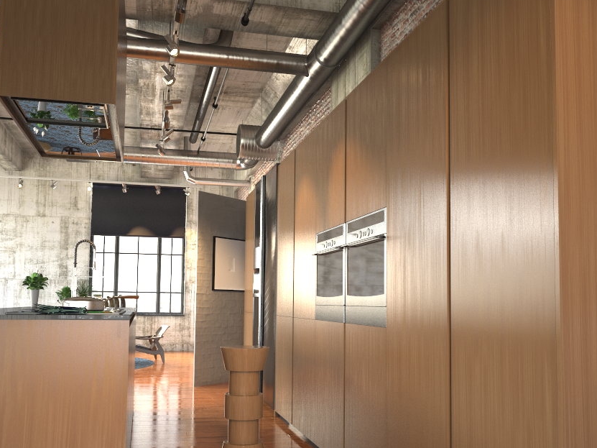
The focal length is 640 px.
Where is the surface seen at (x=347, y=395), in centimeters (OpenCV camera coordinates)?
(38, 132, 484)

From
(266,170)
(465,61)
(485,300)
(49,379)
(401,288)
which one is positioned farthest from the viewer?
(266,170)

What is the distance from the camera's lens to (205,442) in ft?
19.6

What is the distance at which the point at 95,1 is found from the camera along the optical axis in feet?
12.7

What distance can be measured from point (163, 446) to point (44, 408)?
2.54 m

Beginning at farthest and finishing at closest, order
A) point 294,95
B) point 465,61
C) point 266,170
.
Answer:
point 266,170, point 294,95, point 465,61

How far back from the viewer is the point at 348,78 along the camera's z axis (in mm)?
7845

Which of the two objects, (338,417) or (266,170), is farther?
(266,170)

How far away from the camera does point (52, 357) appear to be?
3.51 m

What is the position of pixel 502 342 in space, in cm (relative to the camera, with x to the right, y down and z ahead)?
(90, 52, 280)

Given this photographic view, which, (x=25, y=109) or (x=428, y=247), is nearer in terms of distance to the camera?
(x=428, y=247)

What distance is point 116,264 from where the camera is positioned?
55.7 ft

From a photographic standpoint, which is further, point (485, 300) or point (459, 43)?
point (459, 43)

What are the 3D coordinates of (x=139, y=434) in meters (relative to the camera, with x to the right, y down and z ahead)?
(-1.60, 2.12, 6.30)

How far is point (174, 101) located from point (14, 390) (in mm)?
4814

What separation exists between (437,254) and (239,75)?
8426 mm

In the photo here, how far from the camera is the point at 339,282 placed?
5175 mm

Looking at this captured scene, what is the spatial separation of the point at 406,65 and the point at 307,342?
9.83ft

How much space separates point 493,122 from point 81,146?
323cm

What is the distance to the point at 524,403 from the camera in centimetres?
261

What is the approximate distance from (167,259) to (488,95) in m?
15.1

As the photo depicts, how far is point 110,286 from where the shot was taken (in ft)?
55.5

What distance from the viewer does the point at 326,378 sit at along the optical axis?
540 cm
